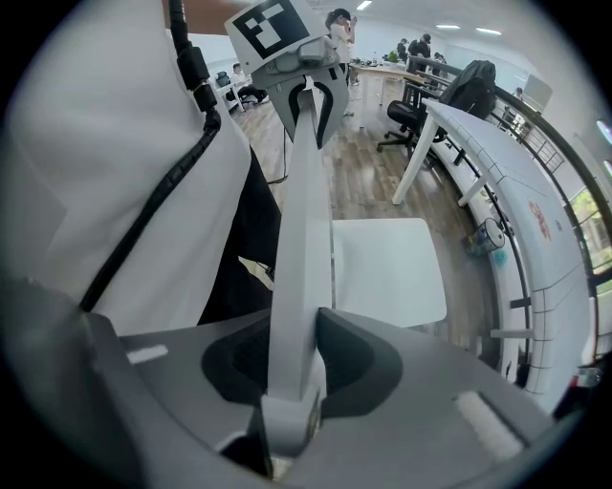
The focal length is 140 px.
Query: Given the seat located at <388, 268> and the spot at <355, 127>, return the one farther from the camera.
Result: the spot at <355, 127>
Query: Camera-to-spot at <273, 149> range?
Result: 1594 millimeters
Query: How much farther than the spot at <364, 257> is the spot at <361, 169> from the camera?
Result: 773 millimeters
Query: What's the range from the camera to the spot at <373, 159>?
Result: 1279 millimeters
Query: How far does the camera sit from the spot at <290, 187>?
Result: 110 millimeters
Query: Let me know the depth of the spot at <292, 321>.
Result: 73 millimeters
